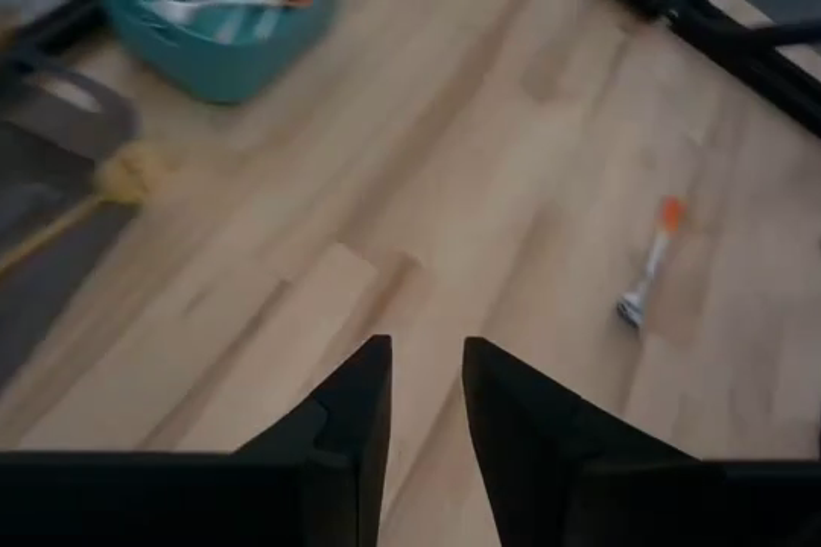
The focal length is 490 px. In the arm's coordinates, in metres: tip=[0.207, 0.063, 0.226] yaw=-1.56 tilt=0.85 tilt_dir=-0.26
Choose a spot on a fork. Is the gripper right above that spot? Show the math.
Fork: at (648, 266)
Going straight down, the gripper lands at: (301, 465)
Error right in the picture ~ 0.316 m
Error up in the picture ~ 0.185 m
Picture right, in the arm's axes = (cos(yaw), sin(yaw)) = (cos(-1.56), sin(-1.56)) = (0.011, -1.000)
Picture up, in the arm's axes = (-sin(yaw), cos(yaw)) = (1.000, 0.011)
Move = error right * picture right + error up * picture up = 0.316 * (0.011, -1.000) + 0.185 * (1.000, 0.011) = (0.188, -0.314) m
New position = tip + move = (0.207, 0.063) + (0.188, -0.314) = (0.395, -0.251) m
Distance to move = sqrt(0.188**2 + (-0.314)**2) = 0.366 m
Lined up (within 0.02 m)? 0.366 >= 0.02, so no
